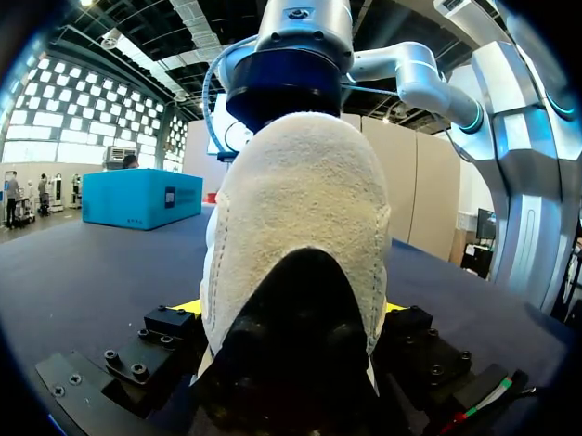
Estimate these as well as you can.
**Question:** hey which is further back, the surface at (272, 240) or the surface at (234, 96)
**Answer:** surface at (234, 96)

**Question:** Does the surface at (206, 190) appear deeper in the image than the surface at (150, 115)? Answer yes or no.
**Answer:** no

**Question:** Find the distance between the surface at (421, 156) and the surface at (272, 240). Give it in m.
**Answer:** 2.76

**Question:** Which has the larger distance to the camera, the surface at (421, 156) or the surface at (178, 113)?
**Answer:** surface at (178, 113)

